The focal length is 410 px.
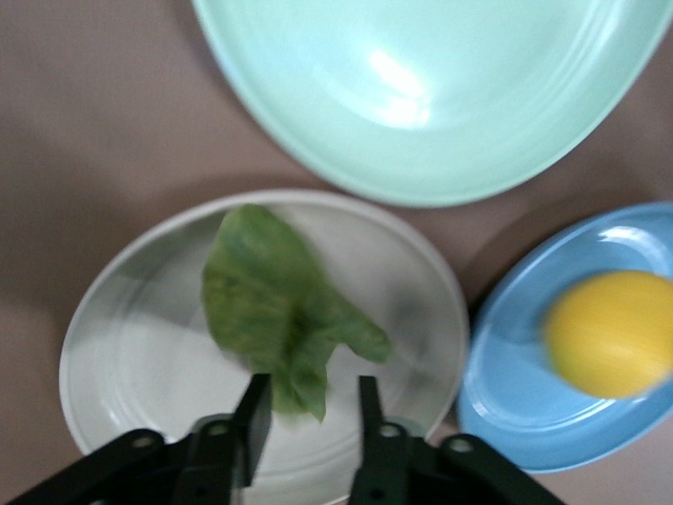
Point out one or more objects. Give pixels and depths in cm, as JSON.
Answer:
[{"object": "pale plate", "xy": [125, 348], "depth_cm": 18.4}, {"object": "leaf", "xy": [276, 309], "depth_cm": 18.1}]

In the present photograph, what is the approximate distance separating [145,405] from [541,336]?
0.232 m

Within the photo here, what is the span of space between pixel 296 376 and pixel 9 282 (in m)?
0.131

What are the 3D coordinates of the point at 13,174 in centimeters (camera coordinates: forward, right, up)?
(15.9, -12.8, 3.3)

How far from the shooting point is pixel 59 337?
189 mm

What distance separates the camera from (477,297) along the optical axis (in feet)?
0.782

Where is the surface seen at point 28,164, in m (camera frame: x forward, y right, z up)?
(0.159, -0.122, 0.036)

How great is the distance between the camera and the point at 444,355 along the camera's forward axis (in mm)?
227

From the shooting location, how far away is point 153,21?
0.150 meters

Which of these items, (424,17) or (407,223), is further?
(407,223)

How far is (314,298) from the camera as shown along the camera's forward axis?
188 millimetres

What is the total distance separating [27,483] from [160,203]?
17.1cm

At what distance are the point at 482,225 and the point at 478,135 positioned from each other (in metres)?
0.053

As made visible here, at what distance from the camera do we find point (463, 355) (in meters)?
0.221

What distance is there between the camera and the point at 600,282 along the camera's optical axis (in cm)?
22.1

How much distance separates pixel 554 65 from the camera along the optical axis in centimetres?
18.3

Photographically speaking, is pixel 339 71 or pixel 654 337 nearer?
pixel 339 71
